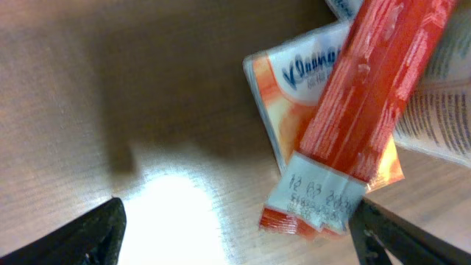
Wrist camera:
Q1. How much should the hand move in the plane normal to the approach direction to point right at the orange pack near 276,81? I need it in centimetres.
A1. 1.7 right; 5.0 up

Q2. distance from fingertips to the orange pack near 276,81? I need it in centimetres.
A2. 5.7

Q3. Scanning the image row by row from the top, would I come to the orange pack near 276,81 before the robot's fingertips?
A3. yes

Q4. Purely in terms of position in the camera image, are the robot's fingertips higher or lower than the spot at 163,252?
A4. higher

